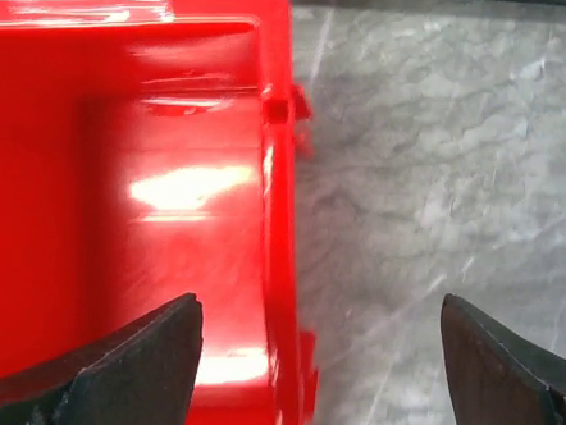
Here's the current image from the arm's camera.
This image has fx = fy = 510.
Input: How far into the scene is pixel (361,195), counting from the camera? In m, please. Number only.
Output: 0.227
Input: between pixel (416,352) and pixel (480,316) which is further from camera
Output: pixel (416,352)
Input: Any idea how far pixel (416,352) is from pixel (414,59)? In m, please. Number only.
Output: 0.133
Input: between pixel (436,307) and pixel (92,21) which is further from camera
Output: pixel (436,307)
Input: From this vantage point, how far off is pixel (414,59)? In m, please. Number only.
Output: 0.224
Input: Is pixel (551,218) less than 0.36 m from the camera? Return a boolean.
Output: true
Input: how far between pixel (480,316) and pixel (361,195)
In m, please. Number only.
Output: 0.116
